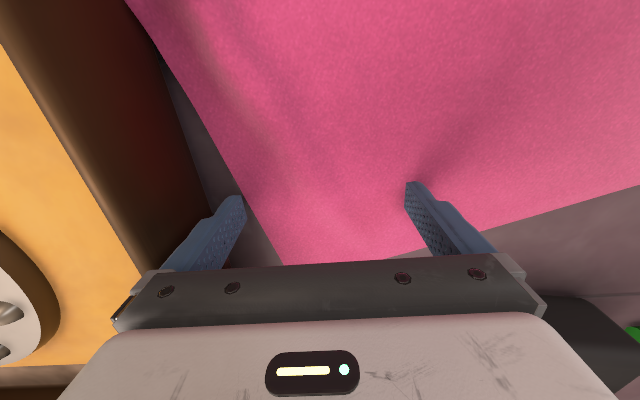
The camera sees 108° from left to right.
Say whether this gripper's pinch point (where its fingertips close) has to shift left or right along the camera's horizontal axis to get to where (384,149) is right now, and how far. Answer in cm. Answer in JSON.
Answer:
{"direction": "right", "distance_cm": 4.1}

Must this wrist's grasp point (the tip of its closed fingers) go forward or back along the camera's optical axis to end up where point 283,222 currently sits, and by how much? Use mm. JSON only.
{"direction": "forward", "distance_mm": 21}

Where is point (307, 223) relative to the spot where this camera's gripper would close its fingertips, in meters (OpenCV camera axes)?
(-0.012, 0.018, 0.021)

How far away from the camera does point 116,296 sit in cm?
20.2

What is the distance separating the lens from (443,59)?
132 mm

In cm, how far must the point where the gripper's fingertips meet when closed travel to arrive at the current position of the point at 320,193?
0.7

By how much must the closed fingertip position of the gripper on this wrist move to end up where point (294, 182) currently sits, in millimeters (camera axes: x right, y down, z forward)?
(-20, -13, 2)

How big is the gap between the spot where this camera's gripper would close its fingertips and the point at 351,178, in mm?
26

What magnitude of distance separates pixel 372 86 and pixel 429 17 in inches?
1.66

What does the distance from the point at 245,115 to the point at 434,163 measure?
12.7 centimetres

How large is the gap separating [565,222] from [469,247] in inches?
6.19

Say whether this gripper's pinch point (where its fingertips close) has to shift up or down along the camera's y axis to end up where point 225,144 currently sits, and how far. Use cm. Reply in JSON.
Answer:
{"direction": "up", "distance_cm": 3.8}

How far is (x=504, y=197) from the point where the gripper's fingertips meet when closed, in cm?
13.3

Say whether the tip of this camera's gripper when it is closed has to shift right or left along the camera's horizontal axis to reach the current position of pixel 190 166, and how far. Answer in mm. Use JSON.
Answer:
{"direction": "left", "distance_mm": 87}

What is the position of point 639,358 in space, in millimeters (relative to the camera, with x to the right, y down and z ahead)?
(229, 113, 169)

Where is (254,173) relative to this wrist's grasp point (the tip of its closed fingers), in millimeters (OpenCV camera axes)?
(-48, -19, 2)

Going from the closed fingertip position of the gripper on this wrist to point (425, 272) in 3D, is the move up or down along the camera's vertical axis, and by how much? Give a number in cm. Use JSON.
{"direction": "down", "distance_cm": 2.0}

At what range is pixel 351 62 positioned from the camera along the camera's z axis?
133 mm

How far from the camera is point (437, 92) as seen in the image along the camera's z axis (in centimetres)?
14.0

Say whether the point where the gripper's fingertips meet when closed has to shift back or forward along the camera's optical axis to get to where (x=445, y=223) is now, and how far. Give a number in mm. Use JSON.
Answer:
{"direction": "back", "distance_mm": 52}
